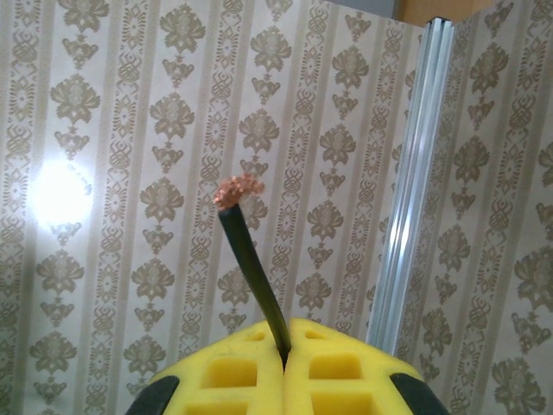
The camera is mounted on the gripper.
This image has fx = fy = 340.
- For this image, determine the depth of the surface at [218, 159].
- The z-distance from the camera to the surface at [218, 159] is 21.9 in.
- Which one is closer up, the surface at [429, 22] or the surface at [485, 186]?
- Between the surface at [429, 22] and the surface at [485, 186], the lens is nearest to the surface at [485, 186].
- Find the depth of the surface at [437, 123].
- The range from the camera to the surface at [437, 123] is 23.0 in.
- How much more distant from the viewpoint is the surface at [102, 190] than the surface at [503, 215]?
- Along the optical axis, the surface at [102, 190] is offset behind the surface at [503, 215] by 3.6 in.
- what depth is the surface at [494, 38] at
- From the lens, the surface at [494, 38] is about 19.1 in away.
